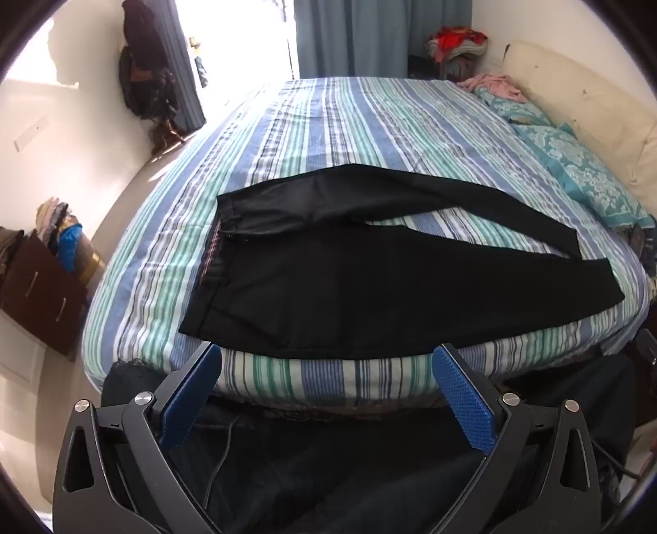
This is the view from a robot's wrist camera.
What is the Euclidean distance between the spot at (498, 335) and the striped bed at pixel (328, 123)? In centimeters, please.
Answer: 82.6 centimeters
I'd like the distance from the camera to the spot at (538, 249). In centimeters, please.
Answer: 39.8 centimeters
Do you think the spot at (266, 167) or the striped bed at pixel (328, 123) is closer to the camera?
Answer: the spot at (266, 167)
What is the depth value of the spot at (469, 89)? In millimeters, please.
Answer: 1164 millimeters
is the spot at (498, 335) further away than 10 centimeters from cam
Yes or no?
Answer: yes
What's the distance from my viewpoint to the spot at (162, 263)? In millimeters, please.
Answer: 436 millimeters
